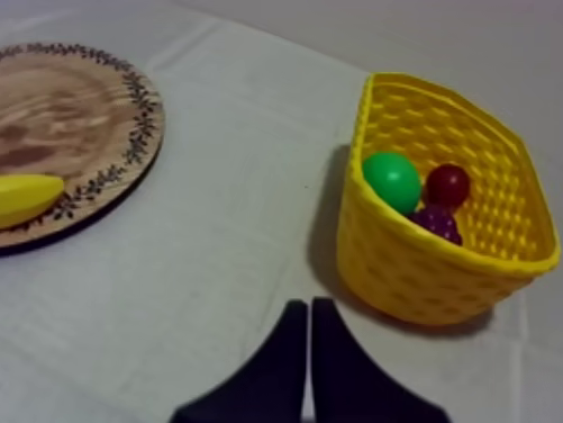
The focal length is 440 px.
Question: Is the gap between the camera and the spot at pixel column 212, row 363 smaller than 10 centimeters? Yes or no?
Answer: no

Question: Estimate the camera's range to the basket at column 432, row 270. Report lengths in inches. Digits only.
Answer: 10.1

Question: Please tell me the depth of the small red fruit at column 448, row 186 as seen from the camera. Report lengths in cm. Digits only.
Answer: 38.8

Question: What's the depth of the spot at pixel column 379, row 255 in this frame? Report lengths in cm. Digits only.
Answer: 27.1

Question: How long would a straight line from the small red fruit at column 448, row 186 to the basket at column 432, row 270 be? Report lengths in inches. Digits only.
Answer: 6.3

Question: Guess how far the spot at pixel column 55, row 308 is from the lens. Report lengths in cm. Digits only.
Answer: 25.2

